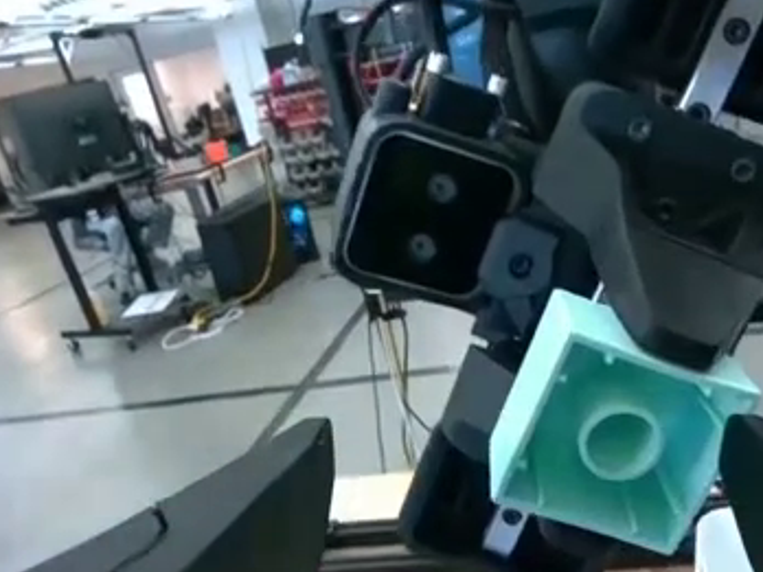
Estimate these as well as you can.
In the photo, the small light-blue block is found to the right of the gripper.
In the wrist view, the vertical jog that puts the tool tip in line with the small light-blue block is 0.2 in up.
